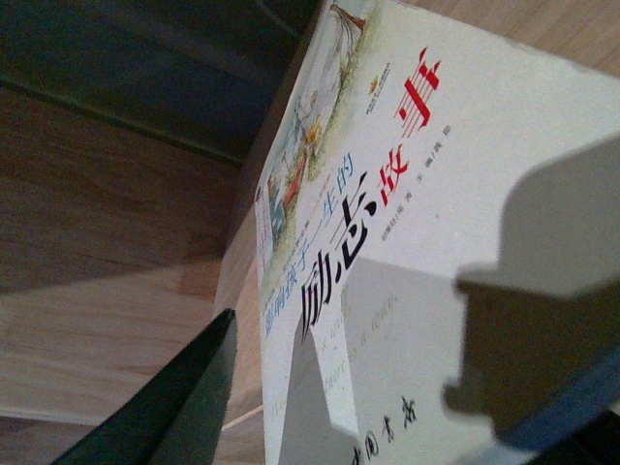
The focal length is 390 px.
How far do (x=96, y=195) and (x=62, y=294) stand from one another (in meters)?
0.107

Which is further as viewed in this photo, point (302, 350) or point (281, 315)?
point (281, 315)

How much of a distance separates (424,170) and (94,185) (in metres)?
0.382

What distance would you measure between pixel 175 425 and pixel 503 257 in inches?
2.42

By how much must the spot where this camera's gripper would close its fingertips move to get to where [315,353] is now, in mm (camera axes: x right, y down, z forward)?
(-6, 11, 9)

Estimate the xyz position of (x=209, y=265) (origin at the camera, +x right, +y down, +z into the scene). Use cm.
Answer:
(-10.0, 2.9, 38.7)

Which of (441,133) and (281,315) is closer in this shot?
(441,133)

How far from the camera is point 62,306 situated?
0.309m

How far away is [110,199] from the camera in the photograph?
37.8 centimetres

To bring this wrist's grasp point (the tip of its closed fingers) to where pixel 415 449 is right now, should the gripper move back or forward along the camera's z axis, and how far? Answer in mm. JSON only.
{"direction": "back", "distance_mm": 33}

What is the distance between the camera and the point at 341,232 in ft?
0.371

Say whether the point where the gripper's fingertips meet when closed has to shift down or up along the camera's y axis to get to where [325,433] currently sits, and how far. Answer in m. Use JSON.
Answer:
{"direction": "down", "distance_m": 0.025}

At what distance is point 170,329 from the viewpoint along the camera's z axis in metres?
0.336

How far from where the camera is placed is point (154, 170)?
42.0 centimetres

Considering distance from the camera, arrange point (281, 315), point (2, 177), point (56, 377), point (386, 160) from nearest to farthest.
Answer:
point (386, 160) → point (281, 315) → point (56, 377) → point (2, 177)

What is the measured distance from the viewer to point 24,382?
27.3cm

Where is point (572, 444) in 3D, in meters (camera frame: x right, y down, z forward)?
(0.041, 0.032, 0.059)

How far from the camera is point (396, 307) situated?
0.079 meters

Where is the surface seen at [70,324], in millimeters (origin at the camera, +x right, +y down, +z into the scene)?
(-191, 70, 305)

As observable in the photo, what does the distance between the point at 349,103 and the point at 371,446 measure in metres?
0.103

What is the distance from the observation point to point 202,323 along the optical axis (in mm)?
352

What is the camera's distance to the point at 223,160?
47.0 centimetres

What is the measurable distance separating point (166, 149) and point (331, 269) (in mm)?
386

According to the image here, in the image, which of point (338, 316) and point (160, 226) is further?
point (160, 226)

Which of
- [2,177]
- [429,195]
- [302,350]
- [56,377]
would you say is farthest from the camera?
[2,177]

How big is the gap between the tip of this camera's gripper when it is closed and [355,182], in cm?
4.0
